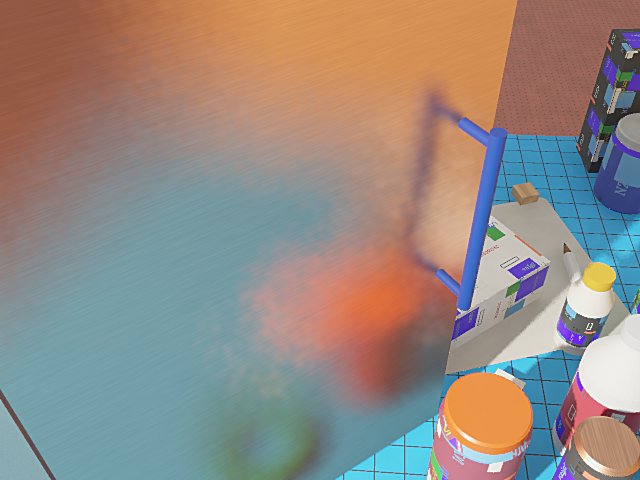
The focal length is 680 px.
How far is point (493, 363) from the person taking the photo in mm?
752

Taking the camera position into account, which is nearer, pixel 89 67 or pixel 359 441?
pixel 89 67

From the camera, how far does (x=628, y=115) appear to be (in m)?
0.889

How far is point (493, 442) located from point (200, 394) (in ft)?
0.775

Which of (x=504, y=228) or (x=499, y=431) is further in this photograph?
(x=504, y=228)

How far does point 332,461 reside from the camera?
62.8cm

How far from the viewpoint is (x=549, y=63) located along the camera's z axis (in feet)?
8.133

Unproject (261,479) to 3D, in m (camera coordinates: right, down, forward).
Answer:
(-0.049, 0.201, 0.570)

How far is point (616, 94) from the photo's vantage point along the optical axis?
2.938ft

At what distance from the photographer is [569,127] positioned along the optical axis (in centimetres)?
219.1

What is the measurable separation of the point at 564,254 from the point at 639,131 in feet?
0.607

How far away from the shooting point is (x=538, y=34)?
2.636 meters

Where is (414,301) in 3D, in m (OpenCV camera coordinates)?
(0.075, 0.049, 0.536)

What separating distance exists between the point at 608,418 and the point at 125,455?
1.241 ft

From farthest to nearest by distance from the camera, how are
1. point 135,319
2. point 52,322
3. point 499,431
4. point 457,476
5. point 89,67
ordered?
point 457,476
point 499,431
point 135,319
point 52,322
point 89,67

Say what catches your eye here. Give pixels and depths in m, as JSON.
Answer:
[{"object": "jar", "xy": [481, 430], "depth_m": 0.537}, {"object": "bottle", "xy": [585, 309], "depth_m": 0.707}]

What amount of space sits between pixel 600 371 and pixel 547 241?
33.0cm

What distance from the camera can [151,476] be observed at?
47.3 centimetres
